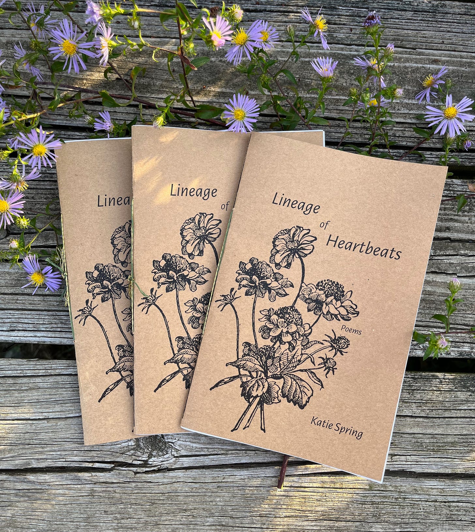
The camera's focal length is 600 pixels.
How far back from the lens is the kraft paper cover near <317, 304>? 421 mm
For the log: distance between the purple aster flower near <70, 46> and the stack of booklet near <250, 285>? 207 mm
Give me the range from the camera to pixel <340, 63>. 473 mm
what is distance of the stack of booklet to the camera 424 mm
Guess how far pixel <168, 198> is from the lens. 429 mm
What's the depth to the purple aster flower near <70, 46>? 416 mm
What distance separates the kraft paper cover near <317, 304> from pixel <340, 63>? 195 mm
